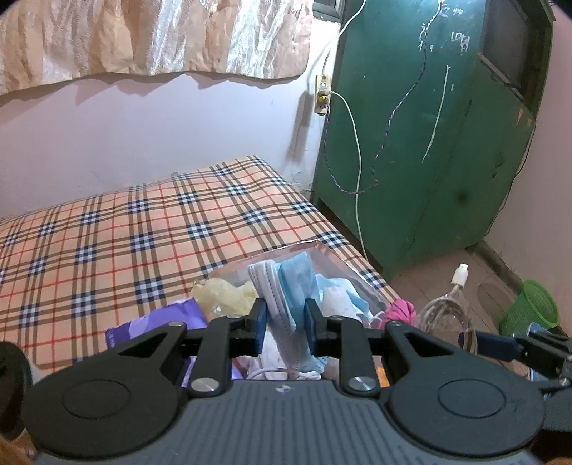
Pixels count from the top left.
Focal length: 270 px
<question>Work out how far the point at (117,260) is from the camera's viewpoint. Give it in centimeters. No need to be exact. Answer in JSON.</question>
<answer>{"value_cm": 34}</answer>
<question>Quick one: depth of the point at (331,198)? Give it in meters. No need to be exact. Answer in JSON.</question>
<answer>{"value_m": 1.13}</answer>
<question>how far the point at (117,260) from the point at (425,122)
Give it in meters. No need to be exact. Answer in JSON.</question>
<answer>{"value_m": 0.80}</answer>
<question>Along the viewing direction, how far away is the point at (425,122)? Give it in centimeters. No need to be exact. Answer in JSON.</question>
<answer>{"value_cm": 62}</answer>
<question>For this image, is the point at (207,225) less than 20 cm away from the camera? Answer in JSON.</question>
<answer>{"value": false}</answer>
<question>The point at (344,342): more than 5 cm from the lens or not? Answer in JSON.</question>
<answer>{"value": true}</answer>
